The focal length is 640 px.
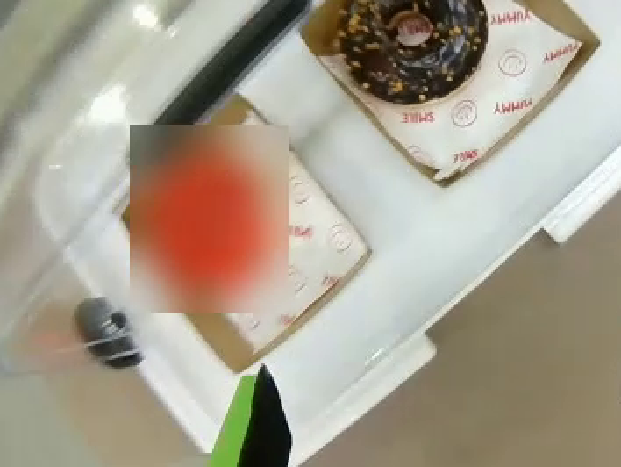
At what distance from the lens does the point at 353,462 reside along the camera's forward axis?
433mm

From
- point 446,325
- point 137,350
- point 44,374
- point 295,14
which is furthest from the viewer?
point 44,374

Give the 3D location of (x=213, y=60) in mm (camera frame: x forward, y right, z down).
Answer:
(229, -37, -63)

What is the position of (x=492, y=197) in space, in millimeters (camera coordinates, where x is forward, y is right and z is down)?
(385, 113, -22)

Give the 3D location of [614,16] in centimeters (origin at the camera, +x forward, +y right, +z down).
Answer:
(35.0, 18.9, -13.5)

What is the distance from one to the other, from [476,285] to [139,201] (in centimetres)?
23.9

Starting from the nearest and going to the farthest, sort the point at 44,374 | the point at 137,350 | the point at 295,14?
the point at 295,14 < the point at 137,350 < the point at 44,374

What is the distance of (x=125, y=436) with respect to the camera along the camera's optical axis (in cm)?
49.8

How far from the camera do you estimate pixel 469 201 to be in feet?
1.281

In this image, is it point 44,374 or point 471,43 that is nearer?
point 471,43

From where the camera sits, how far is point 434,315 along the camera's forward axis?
0.384 meters

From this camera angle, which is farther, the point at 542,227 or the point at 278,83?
the point at 278,83

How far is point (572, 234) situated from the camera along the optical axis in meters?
0.375

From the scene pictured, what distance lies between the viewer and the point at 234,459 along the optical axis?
11.1 cm

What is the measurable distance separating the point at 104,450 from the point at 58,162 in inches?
9.49

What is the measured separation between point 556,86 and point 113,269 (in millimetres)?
335

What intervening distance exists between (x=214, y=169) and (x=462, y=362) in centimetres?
20.8

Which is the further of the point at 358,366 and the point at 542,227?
the point at 358,366

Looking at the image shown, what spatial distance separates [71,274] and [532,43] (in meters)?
0.382

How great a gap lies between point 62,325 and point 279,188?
23.7cm

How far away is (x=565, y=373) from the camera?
0.382 meters

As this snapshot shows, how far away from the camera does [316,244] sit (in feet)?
1.395

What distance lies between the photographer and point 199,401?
0.446 m
